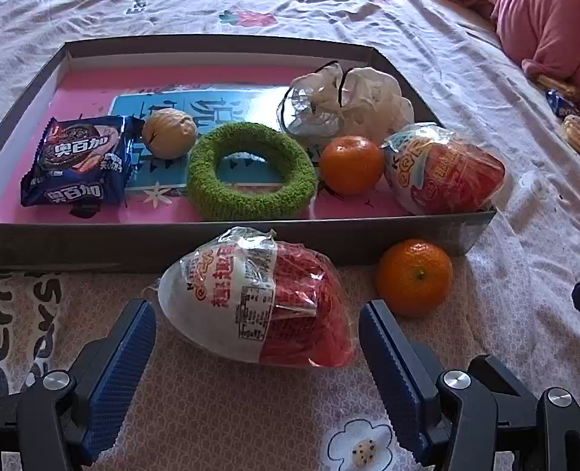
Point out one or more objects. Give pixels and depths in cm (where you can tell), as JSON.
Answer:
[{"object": "green ring", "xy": [252, 177]}, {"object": "walnut", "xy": [170, 133], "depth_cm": 20.6}, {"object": "red-and-white wrapped egg", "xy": [446, 171], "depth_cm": 18.6}, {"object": "mandarin", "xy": [352, 165], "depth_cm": 21.0}, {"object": "cookie packet", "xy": [79, 168], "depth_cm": 17.9}, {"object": "shallow grey box", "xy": [205, 233]}]

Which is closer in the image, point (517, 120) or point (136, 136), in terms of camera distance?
point (136, 136)

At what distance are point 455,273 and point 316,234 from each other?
96 mm

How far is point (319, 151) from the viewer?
0.25 meters

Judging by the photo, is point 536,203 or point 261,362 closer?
point 261,362

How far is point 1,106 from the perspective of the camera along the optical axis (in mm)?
234

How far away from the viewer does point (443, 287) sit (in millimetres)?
175

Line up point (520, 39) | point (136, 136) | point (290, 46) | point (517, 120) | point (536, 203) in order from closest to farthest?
point (136, 136) → point (536, 203) → point (290, 46) → point (517, 120) → point (520, 39)

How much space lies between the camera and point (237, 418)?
0.14 meters

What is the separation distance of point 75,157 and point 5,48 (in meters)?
0.26

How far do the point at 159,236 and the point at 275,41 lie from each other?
9.67 inches

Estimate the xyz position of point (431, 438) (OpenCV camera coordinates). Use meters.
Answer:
(0.031, 0.043, 0.067)

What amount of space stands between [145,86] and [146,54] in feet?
0.14

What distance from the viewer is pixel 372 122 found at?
0.23 m

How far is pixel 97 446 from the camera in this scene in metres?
0.06

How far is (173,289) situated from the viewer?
13.5 centimetres

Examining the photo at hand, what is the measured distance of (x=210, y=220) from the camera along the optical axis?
0.19 metres

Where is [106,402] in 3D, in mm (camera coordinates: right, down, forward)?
(-42, 40, 74)
